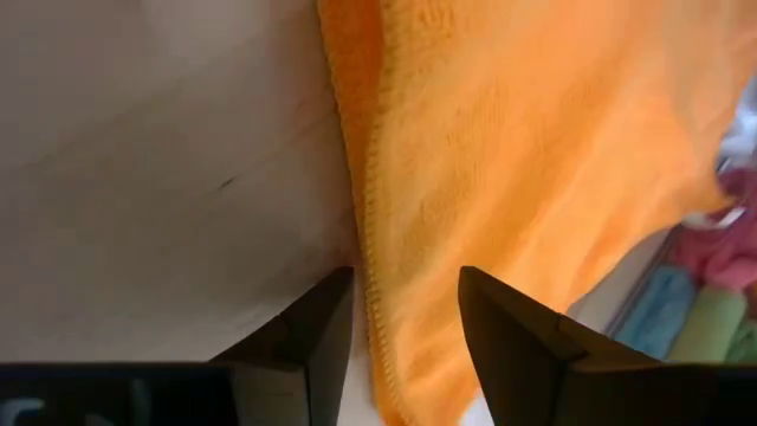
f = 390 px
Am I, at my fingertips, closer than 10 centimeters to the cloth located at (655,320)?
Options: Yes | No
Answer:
No
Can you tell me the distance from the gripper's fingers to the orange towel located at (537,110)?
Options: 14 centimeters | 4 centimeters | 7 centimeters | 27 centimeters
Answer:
7 centimeters
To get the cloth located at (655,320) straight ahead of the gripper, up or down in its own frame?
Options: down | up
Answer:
down
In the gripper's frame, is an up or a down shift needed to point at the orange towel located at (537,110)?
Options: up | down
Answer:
up
